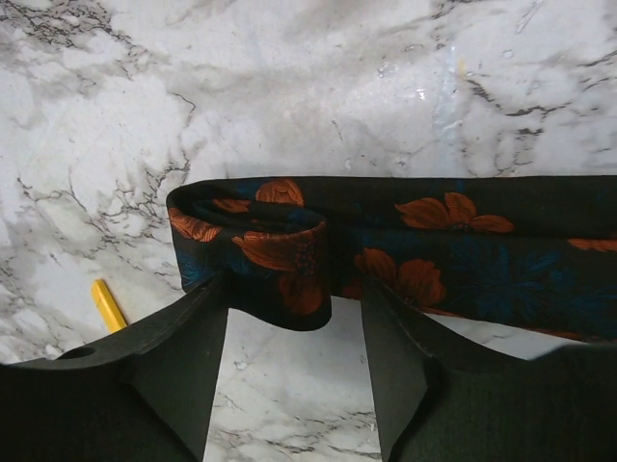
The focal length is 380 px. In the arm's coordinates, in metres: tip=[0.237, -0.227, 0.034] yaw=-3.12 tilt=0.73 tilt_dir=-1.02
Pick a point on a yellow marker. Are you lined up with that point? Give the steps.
Yellow marker: pixel (114, 320)
Going straight down, the gripper lands at: (294, 283)
Error right in the picture ≈ -0.135 m
Error up in the picture ≈ -0.054 m
Picture right, in the arm's axes = (cos(yaw), sin(yaw)) = (cos(-3.12), sin(-3.12)) = (-1.000, -0.022)
Picture up, in the arm's axes = (-sin(yaw), cos(yaw)) = (0.022, -1.000)
Move = error right × picture right + error up × picture up = -0.135 × (-1.000, -0.022) + (-0.054) × (0.022, -1.000) = (0.134, 0.057) m
Target = tip + move = (0.237, -0.227) + (0.134, 0.057) = (0.371, -0.170) m
Distance to move = √(0.134² + 0.057²) = 0.146 m
Lined up (within 0.02 m)? 0.146 ≥ 0.02, so no
